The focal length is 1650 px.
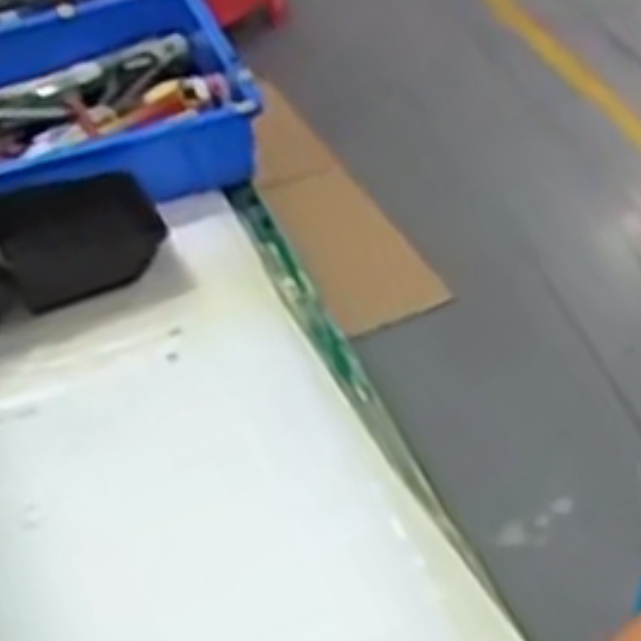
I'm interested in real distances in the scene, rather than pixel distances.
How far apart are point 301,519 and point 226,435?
12.6cm

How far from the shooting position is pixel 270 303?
1.303 metres

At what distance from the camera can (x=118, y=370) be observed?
1.253 m

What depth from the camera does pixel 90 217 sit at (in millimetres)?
1347

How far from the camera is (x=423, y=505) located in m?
1.045

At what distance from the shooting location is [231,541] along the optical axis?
3.532 ft

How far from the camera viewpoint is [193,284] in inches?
52.02

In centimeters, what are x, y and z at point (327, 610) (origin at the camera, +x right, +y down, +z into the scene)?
(0.5, 18.0, 101.3)

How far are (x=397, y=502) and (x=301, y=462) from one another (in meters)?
0.090

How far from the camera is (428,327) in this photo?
8.696 ft

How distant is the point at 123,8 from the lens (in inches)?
61.77

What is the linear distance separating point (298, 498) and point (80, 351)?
283mm

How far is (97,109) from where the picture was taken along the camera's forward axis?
152.8 centimetres

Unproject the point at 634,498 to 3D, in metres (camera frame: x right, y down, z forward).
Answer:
(0.528, 0.300, 2.797)

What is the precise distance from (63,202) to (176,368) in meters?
0.209

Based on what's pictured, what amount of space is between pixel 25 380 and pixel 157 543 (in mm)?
230

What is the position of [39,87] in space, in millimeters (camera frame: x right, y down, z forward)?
(-271, -224, 1584)
